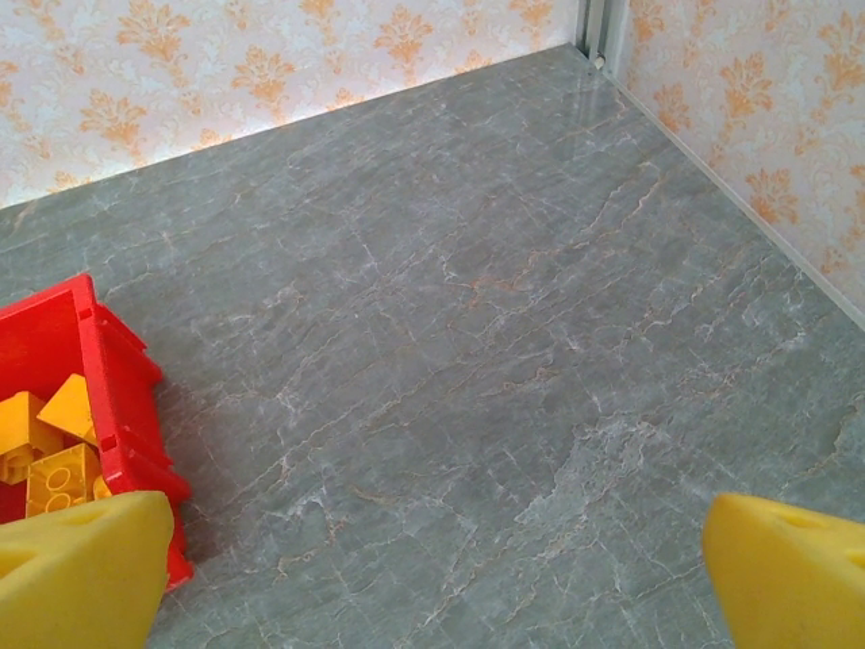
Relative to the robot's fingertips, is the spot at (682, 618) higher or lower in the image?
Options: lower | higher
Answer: lower
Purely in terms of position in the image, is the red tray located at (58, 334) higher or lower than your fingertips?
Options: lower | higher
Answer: higher
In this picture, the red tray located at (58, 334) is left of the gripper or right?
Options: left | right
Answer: left
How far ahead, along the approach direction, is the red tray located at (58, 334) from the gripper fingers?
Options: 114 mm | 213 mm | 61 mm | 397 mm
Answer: 213 mm
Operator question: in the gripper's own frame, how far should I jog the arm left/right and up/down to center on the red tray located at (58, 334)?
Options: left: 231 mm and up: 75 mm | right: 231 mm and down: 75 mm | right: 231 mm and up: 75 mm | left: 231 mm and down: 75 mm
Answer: left: 231 mm and down: 75 mm
